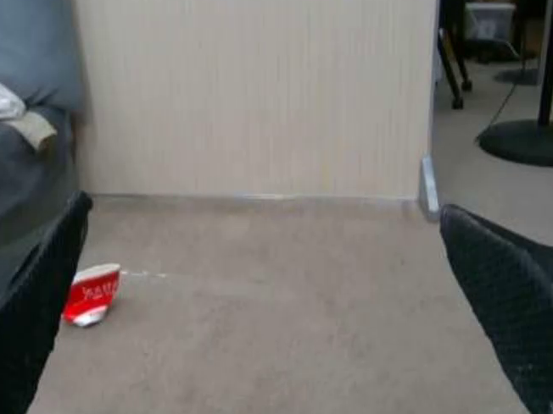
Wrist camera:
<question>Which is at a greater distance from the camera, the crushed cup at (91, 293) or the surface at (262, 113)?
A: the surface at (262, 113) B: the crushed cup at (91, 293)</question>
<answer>A: the surface at (262, 113)</answer>
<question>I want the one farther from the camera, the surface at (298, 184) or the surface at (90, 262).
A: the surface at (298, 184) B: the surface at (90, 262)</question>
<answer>A: the surface at (298, 184)</answer>
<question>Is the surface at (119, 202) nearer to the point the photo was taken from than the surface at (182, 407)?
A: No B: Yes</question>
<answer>A: No</answer>
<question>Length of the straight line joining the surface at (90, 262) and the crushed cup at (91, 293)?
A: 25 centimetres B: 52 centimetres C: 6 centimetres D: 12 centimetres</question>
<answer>A: 25 centimetres</answer>
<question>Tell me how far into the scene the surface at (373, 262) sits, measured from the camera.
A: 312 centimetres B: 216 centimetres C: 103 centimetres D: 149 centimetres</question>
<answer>C: 103 centimetres</answer>
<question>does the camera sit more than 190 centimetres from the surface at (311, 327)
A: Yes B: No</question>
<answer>B: No</answer>
